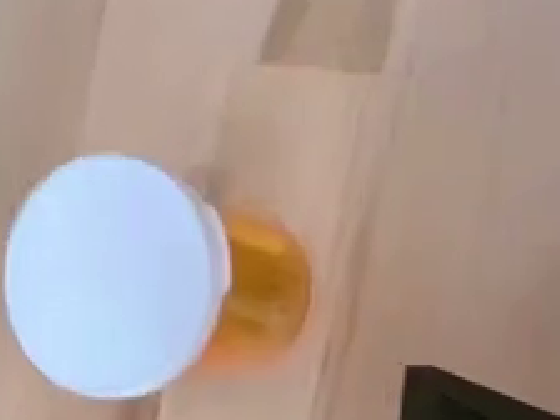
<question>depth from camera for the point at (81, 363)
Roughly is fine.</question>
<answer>about 15 cm</answer>
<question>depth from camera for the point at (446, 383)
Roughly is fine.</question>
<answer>about 10 cm</answer>
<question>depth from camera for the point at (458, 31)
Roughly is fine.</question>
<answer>about 20 cm</answer>
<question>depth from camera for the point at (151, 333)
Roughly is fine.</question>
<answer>about 14 cm</answer>
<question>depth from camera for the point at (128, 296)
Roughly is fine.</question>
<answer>about 14 cm</answer>
